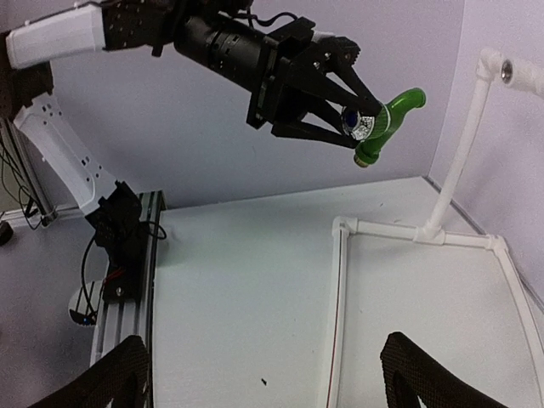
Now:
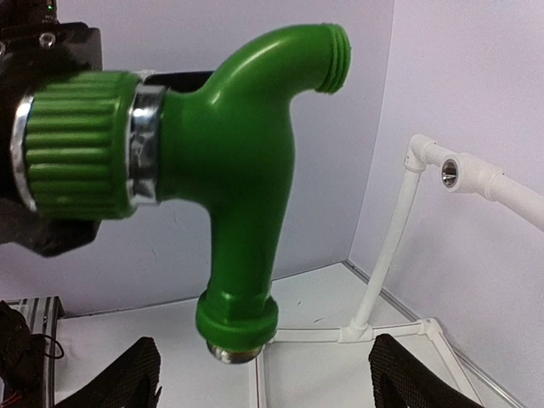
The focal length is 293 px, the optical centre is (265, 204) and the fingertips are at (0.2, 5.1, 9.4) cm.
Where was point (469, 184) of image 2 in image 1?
[523, 81]
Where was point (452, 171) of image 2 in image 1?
[510, 70]
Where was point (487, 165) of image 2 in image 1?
[540, 69]
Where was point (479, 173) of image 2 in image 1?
[532, 73]
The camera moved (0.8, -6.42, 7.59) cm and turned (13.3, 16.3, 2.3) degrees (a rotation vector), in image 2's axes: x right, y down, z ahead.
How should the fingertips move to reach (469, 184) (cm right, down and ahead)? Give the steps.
Match in image 1: (523, 81)
Lens distortion: too large to triangulate
Depth ≈ 23.6 cm
Right of the camera ≈ 19.7 cm
Down from the camera ≈ -2.0 cm
From the fingertips = (right, down, depth) - fingertips = (19.7, -2.0, 23.6) - (0.2, 5.1, 9.4) = (19.5, -7.1, 14.2) cm
Would the fingertips close on that exact spot? no
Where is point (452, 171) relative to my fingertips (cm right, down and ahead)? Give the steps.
Match in image 1: (510, 70)
Lens distortion: too large to triangulate
Depth ≈ 24.9 cm
Right of the camera ≈ 18.5 cm
Down from the camera ≈ -3.3 cm
From the fingertips = (right, down, depth) - fingertips = (18.5, -3.3, 24.9) - (0.2, 5.1, 9.4) = (18.3, -8.4, 15.5) cm
Would the fingertips close on that exact spot? no
